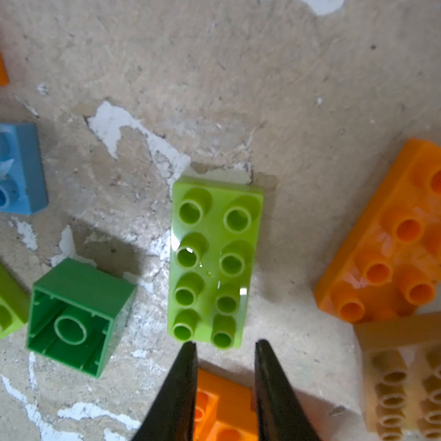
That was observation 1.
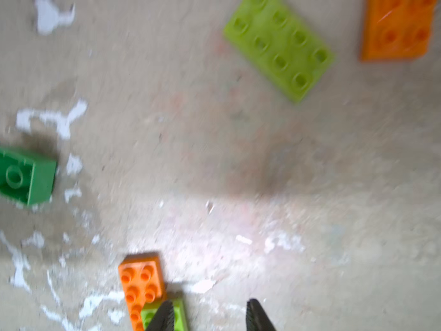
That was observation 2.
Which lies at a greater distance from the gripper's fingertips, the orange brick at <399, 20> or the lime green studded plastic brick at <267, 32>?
orange brick
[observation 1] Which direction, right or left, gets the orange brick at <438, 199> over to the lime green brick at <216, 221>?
left
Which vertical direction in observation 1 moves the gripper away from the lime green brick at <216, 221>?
down
